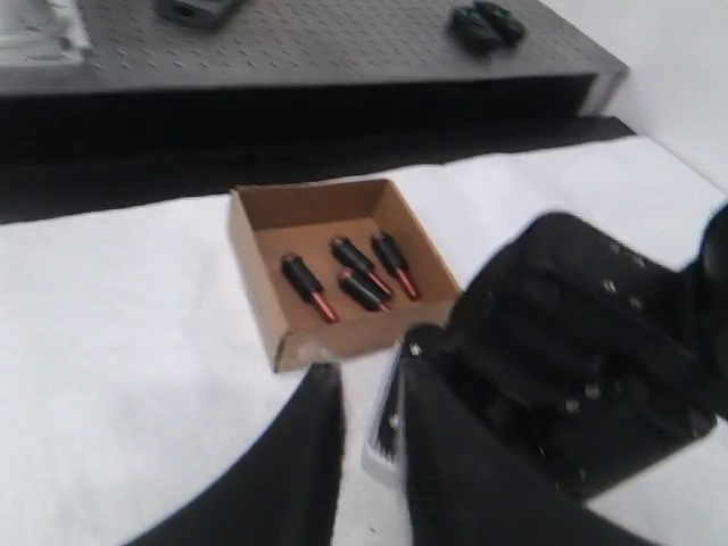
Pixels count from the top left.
[INFO] farther item, the surface at (57,181) vs the surface at (557,171): the surface at (557,171)
[INFO] distance camera to the surface at (419,521): 9.9 cm
[INFO] the surface at (296,462) z distance from camera: 7.9 cm
[INFO] larger camera distance the surface at (472,270) or the surface at (439,170): the surface at (439,170)
[INFO] estimated depth of the surface at (355,102): 69.4 cm
